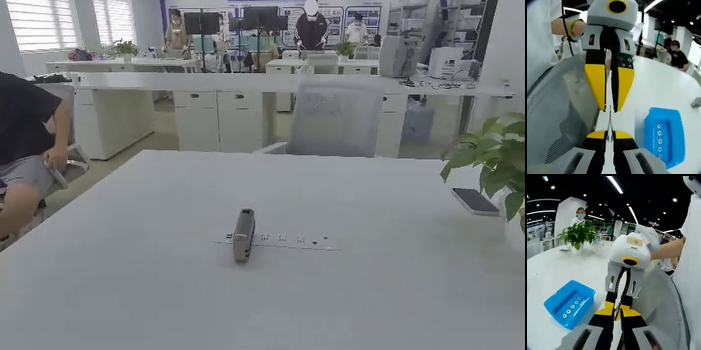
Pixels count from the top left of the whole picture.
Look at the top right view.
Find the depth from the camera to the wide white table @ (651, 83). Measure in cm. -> Roughly 35.2 cm from the viewpoint.
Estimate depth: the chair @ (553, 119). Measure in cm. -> Depth: 12.8 cm.
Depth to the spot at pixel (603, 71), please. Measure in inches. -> Around 2.9 in.
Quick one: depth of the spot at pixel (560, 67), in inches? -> 5.9 in.
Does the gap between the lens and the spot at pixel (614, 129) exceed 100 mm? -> yes
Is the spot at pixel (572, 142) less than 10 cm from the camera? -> no
